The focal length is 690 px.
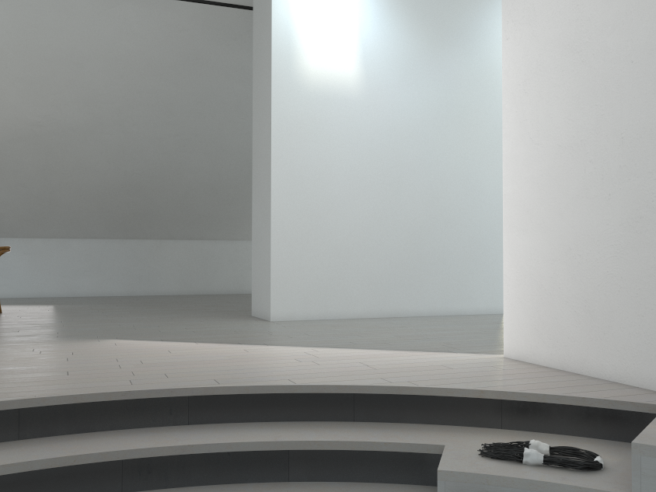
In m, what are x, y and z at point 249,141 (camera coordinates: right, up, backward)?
(-1.12, 1.51, -9.89)

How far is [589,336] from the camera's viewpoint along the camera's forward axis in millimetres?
3545

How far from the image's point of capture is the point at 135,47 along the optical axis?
8226 mm

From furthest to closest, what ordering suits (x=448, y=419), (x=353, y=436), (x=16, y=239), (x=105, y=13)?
(x=16, y=239)
(x=105, y=13)
(x=448, y=419)
(x=353, y=436)

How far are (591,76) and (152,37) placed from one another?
599 cm

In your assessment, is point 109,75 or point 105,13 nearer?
point 105,13

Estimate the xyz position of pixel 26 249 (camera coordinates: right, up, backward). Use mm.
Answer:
(-4607, -58, -10528)

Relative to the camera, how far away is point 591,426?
9.80 ft

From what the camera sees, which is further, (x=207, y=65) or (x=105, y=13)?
(x=207, y=65)

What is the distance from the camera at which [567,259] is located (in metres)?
3.71

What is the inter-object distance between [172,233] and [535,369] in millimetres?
8336

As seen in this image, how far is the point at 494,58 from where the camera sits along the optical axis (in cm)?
759

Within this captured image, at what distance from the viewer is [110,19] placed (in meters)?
7.87

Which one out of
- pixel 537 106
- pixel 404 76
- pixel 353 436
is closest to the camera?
pixel 353 436

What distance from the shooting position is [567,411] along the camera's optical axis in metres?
3.04

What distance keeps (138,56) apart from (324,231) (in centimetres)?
347

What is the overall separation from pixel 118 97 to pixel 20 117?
4.08 ft

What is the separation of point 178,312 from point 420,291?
2.72 metres

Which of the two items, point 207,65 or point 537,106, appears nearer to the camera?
point 537,106

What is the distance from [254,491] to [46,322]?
4301 millimetres

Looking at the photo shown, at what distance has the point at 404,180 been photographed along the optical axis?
716 cm

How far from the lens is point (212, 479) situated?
2.90 meters

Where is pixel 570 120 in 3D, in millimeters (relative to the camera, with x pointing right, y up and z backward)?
(1300, 672, -3689)
